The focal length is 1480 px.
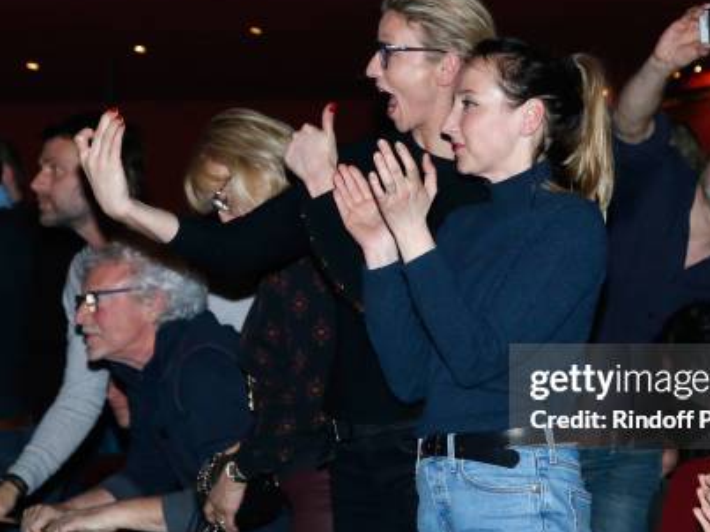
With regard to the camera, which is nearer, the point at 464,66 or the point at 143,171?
the point at 464,66

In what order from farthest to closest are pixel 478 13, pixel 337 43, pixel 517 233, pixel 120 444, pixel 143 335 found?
pixel 337 43 → pixel 120 444 → pixel 143 335 → pixel 478 13 → pixel 517 233

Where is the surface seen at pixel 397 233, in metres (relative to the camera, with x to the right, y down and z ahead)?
(0.06, -0.05, 2.22)

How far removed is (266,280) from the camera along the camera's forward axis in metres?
2.78

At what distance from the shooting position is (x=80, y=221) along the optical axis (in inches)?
156

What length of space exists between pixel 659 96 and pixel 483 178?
1073 mm

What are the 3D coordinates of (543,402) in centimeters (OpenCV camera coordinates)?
(29, 21, 224)

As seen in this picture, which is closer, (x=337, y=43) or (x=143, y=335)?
(x=143, y=335)

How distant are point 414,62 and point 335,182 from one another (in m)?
0.36

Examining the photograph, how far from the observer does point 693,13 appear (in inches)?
117

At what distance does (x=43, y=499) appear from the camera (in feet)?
13.1

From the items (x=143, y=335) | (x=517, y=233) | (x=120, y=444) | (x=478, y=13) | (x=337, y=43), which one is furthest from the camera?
(x=337, y=43)

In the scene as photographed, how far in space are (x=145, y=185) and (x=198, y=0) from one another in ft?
18.4

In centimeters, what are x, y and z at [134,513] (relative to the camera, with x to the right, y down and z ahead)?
(-46, 52, 312)

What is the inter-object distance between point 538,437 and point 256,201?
1055 millimetres

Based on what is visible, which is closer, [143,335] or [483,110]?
[483,110]

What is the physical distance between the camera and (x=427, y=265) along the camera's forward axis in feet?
7.16

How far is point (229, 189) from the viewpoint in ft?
10.0

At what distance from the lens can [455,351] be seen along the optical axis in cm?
215

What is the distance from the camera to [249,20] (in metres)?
9.87

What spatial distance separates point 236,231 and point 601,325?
1.25 m

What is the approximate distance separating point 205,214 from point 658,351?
3.26 ft

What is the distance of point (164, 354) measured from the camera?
10.4 ft
